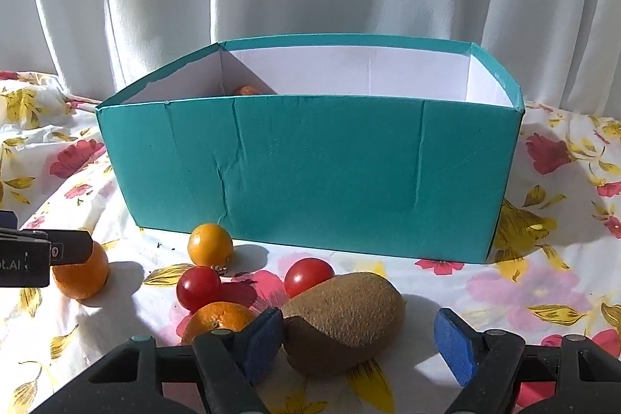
Would making a life-size cutout of the kiwi as large as the teal box at (313,172) really is require scaling it down?
Answer: no
Suppose you set the kiwi and the teal box at (313,172) one over the other. Which one could fully conceal the other beneath it, the teal box at (313,172) or the kiwi?
Answer: the teal box
